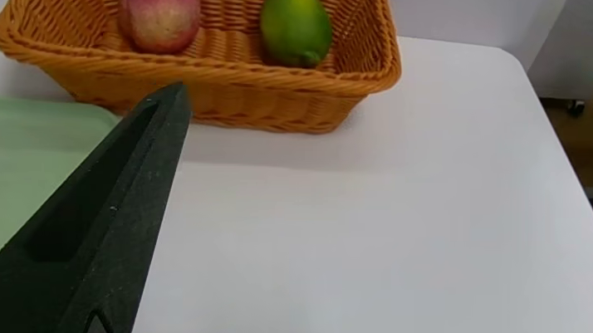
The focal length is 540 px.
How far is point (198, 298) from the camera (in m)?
0.351
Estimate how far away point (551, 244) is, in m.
0.442
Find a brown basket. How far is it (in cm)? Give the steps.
Location: (56, 25)
Edges: (6, 5), (399, 55)
Span in the image = sqrt((399 - 6)**2 + (55 - 5)**2) = 396 px
Actual span ~ 29.6 cm
Depth = focal length * actual span / span in the image = 540 * 29.6 / 396 = 40.4 cm
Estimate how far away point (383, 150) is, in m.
0.487
